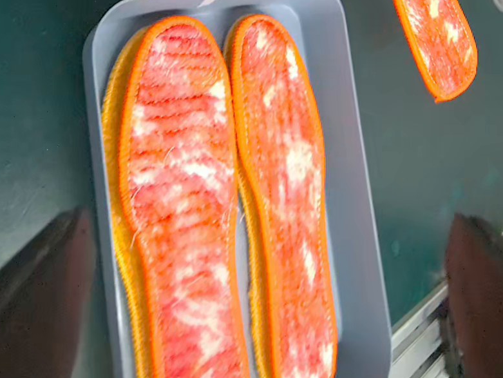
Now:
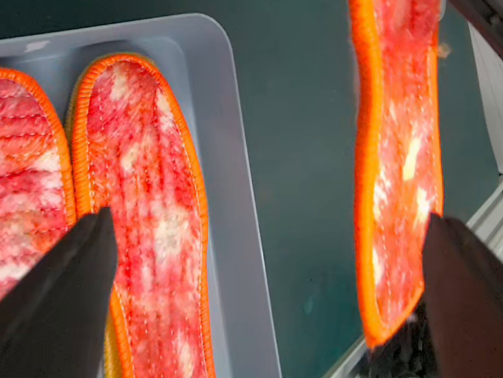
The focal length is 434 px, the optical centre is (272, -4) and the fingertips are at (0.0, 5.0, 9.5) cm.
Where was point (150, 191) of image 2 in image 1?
[283, 125]
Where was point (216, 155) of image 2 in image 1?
[328, 105]
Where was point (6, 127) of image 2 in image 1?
[192, 60]
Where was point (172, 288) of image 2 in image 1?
[299, 206]
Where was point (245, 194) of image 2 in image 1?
[356, 147]
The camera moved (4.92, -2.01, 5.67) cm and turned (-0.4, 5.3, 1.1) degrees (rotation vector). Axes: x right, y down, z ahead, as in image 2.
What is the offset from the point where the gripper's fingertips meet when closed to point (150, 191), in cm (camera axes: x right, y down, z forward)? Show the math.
In image 1: (283, 125)
Lens distortion: small
With the camera's turn undone = (283, 125) rotated by (0.4, -5.3, -1.1) degrees = (245, 122)
Shift in x = 245 − 150 = 95 px
Pixels from centre = 245 − 272 = -27 px
Depth = (focal length × move right − pixels from centre × move ahead) / shift = (434 × 4.92 − (-27) × 5.67) / 95 = (2135.28 − (-153.09)) / 95 = 2288.37 / 95 = 24.1 cm
Right of the camera ≈ -6.8 cm
Down from the camera ≈ 10.2 cm
From the fingertips = (right, down, depth) − fingertips = (-6.8, 10.2, 24.1) − (0.0, 5.0, 9.5) = (-6.8, 5.2, 14.6) cm
Between the fingers? no
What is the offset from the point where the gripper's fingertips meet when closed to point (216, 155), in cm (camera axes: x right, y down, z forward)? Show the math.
In image 1: (328, 105)
Lens distortion: small
With the camera's turn undone = (328, 105) rotated by (0.4, -5.3, -1.1) degrees = (290, 100)
Shift in x = 290 − 216 = 74 px
Pixels from centre = 290 − 272 = 18 px
Depth = (focal length × move right − pixels from centre × move ahead) / shift = (434 × 4.92 − 18 × 5.67) / 74 = (2135.28 − 102.06) / 74 = 2033.22 / 74 = 27.5 cm
Right of the camera ≈ -3.6 cm
Down from the camera ≈ 9.5 cm
From the fingertips = (right, down, depth) − fingertips = (-3.6, 9.5, 27.5) − (0.0, 5.0, 9.5) = (-3.6, 4.5, 18.0) cm
Between the fingers? no
